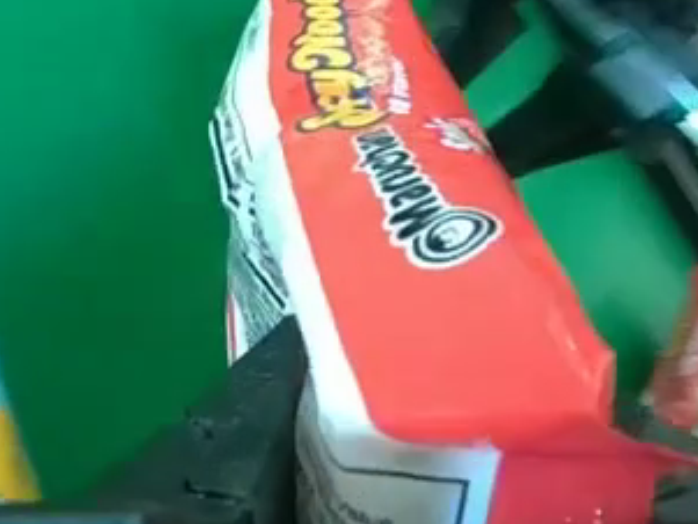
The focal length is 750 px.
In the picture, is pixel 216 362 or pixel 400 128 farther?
pixel 216 362

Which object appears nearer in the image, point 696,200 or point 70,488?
point 70,488

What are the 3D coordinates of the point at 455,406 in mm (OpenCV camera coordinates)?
(10, 13, 71)

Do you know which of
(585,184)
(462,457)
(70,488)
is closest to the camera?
(462,457)

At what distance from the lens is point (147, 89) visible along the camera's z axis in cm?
22.6

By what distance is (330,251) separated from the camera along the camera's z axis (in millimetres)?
87

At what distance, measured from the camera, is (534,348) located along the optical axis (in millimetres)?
74

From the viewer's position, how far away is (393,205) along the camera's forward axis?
9.0 centimetres

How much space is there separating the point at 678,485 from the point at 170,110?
0.651 ft

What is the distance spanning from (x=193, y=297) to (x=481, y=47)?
0.122m

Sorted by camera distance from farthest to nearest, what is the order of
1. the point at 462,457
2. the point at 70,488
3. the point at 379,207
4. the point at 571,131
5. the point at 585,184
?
the point at 585,184, the point at 571,131, the point at 70,488, the point at 379,207, the point at 462,457

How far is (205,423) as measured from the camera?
0.238 feet

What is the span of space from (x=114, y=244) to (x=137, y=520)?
0.580 ft

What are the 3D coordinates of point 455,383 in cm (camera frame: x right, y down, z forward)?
(1.0, 1.1, 7.3)

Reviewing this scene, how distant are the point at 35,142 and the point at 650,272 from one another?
1.119 ft

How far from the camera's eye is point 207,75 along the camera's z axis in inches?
9.65

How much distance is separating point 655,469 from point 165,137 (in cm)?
18.9

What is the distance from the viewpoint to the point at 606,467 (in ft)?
0.216

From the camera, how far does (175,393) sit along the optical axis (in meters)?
0.202

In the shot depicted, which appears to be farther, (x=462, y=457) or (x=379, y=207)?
(x=379, y=207)

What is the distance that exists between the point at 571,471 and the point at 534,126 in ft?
0.552

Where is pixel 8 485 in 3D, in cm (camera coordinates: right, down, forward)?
(-6.3, 4.1, 13.9)

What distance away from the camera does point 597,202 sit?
0.407 metres
